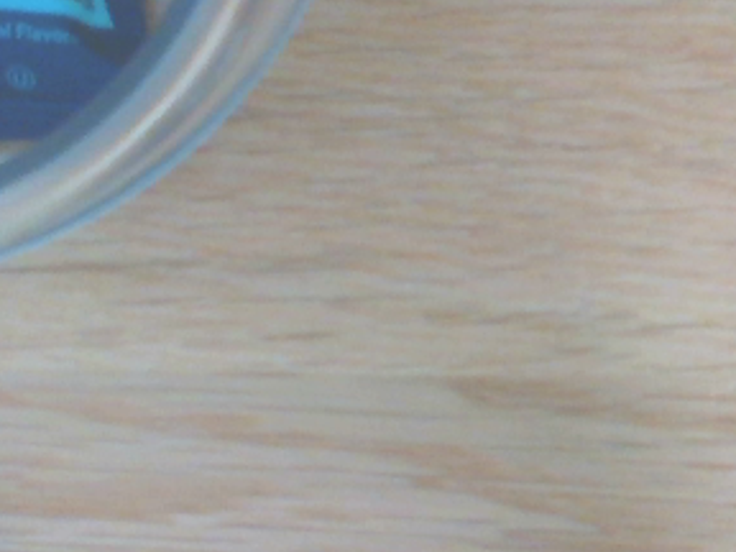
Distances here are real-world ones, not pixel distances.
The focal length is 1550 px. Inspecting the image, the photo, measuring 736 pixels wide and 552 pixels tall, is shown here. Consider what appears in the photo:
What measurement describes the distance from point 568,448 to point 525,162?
0.040 metres

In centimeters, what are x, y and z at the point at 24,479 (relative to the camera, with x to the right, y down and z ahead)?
(-4.8, 2.8, 21.5)

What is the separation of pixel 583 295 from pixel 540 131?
0.024 m

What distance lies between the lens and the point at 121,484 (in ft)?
0.706

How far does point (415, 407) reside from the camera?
0.215 meters

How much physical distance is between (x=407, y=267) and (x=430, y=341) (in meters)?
0.011

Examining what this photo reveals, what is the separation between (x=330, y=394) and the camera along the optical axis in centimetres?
21.5

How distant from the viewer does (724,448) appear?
21.5 centimetres

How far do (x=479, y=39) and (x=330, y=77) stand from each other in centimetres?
2.1

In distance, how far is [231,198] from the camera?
0.711 ft

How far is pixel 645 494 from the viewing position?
0.704 ft

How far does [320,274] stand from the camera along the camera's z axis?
21.6cm

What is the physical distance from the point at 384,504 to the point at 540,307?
0.035 metres

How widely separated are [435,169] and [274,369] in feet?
0.118

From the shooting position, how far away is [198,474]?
215mm

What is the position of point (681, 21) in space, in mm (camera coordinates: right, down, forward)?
(43, -35, 217)

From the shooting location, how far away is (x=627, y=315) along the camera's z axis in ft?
0.707

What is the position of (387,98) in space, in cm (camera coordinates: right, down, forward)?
(0.3, -2.5, 21.7)
